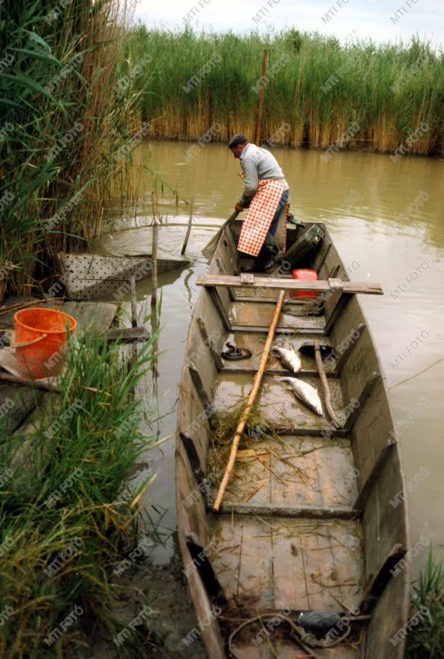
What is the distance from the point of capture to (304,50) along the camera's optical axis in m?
15.8

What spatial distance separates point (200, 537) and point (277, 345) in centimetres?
264

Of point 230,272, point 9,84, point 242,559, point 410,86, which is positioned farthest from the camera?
point 410,86

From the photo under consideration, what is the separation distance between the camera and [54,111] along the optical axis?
17.1ft

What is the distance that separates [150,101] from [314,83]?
4.27 meters

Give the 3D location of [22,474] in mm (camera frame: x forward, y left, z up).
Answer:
(2859, 962, -701)

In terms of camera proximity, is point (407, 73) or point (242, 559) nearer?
point (242, 559)

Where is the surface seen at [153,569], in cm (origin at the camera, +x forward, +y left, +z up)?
(309, 36, -126)

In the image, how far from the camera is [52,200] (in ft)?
18.8

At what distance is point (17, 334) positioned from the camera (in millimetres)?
4094

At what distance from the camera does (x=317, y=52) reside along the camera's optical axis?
15.5m

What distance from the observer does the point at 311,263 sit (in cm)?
733

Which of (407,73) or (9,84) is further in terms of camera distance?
(407,73)

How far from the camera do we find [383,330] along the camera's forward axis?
6305 millimetres

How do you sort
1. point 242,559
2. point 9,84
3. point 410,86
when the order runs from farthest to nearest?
1. point 410,86
2. point 9,84
3. point 242,559

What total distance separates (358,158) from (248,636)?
1507 cm

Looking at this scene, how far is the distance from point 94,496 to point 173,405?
1.76m

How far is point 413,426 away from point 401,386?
631 mm

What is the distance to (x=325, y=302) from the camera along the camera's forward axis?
605cm

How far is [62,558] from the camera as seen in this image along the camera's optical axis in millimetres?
2588

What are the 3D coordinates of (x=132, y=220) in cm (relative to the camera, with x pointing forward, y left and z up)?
(955, 145, 176)

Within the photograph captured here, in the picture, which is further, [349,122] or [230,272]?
[349,122]

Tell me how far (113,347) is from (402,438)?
2.33 m
